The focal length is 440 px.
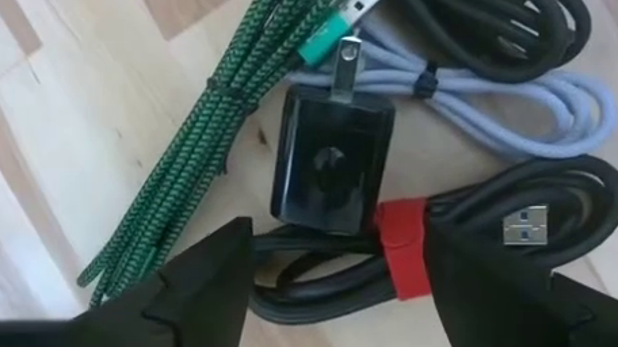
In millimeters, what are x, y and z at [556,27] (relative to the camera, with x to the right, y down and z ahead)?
(72, -42, 127)

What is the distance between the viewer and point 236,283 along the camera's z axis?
8.8cm

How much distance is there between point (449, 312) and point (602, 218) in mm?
74

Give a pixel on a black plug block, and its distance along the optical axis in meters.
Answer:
(330, 161), 0.127 meters

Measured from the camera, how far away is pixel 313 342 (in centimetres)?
16.8

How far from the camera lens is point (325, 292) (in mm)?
142

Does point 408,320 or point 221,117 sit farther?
point 408,320

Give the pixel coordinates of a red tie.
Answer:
[403, 248]

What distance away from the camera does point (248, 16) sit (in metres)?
0.134

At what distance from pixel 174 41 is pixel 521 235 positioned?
136mm

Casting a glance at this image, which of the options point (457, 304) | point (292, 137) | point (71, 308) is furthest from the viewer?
point (71, 308)

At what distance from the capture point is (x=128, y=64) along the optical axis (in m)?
0.163

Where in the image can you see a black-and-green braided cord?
[229, 100]

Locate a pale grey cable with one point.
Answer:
(514,100)

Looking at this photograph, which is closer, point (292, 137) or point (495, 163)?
point (292, 137)

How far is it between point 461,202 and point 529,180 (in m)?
0.021

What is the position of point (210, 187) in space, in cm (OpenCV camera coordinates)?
(-3.7, 0.5, 16.4)

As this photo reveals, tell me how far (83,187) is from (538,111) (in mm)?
171

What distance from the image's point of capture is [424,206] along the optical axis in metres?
0.140

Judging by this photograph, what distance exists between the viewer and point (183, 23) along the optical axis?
0.159m

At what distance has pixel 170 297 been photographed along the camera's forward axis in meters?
0.065
